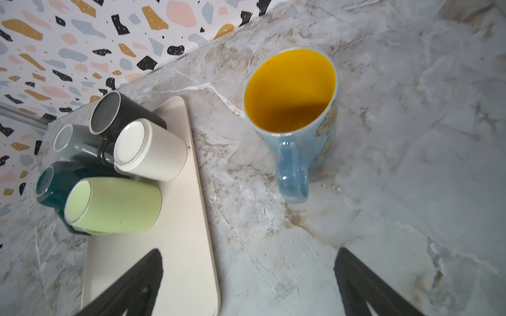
Operator: Which way should the green mug at pixel (x=109, y=204) be pushed to move it toward the middle of the photo, right or left?
Robot: right
Operator: Does the left side of the frame lie nearer to the black mug at pixel (x=116, y=111) than the right side does?
Robot: yes
Operator: What sign is the white mug at pixel (x=150, y=150)'s horizontal offset from centre if rightward counts as positive, negative or positive?
Robot: negative
Operator: From which side of the photo should a sideways-moving cover start so that the blue butterfly mug at pixel (x=290, y=91) stays visible longer than the black mug at pixel (x=116, y=111), left or right?
Robot: left
